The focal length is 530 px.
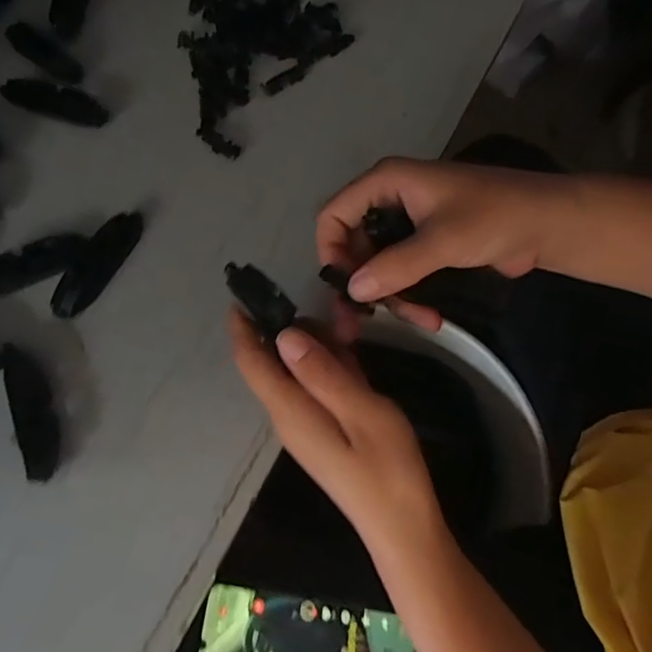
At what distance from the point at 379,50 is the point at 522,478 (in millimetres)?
384

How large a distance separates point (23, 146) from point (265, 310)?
9.48 inches

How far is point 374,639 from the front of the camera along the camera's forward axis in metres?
0.37

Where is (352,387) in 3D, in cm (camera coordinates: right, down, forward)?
(1.1, 2.7, 24.0)

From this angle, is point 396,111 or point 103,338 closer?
point 103,338

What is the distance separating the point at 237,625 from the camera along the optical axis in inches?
14.44

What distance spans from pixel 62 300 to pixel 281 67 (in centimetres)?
23.0

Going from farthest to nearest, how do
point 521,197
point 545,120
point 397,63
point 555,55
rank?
point 545,120 → point 555,55 → point 397,63 → point 521,197

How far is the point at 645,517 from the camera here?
375 millimetres

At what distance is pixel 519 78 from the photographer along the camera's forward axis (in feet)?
3.36

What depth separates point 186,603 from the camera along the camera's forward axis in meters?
0.28

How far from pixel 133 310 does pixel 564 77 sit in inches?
39.86

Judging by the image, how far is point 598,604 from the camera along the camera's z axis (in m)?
0.37

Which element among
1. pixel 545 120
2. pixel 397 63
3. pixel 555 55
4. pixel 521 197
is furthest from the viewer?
pixel 545 120

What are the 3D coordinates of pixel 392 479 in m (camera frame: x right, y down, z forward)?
(0.028, 0.064, 0.230)

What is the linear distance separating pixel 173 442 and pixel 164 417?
0.050ft

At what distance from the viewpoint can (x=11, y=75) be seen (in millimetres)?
379

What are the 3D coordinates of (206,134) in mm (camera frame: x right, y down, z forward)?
(-85, -136, 367)

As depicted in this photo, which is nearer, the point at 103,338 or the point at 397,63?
the point at 103,338

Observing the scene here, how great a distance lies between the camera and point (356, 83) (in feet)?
1.28

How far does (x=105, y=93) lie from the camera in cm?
37.4

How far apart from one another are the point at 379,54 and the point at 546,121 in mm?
821

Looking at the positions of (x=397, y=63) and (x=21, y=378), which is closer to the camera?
(x=21, y=378)
